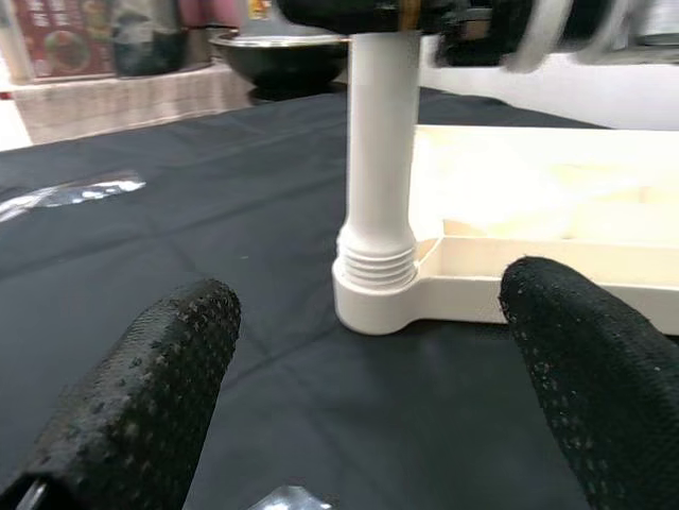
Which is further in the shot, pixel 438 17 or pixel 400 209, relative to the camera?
pixel 400 209

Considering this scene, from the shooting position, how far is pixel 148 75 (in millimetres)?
1028

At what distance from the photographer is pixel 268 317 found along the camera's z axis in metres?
0.276

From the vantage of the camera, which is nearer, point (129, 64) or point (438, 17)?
point (438, 17)

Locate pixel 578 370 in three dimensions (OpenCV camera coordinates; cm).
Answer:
(3.9, 2.0, 7.3)

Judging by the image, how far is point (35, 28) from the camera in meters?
0.902

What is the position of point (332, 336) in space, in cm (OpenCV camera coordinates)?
(-0.8, 5.1, 26.3)

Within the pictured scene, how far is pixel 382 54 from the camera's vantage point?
0.647 ft

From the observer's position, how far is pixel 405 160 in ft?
0.750

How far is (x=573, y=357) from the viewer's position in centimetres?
7.4

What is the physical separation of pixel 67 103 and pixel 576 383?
115.4 centimetres

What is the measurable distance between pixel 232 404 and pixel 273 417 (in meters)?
0.023

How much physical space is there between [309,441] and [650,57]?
0.224m

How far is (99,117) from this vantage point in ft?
3.263

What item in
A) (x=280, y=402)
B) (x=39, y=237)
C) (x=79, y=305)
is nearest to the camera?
(x=280, y=402)

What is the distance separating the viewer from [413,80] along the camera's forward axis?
0.686ft

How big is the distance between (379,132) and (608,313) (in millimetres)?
163

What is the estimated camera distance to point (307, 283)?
30.8cm

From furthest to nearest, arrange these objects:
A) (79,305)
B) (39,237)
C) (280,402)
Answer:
1. (39,237)
2. (79,305)
3. (280,402)

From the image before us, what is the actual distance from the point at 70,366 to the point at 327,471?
15.8cm

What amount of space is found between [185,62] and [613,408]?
1259 millimetres

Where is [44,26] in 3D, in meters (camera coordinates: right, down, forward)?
(-0.638, -0.474, 0.906)

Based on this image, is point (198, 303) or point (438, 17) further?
point (438, 17)
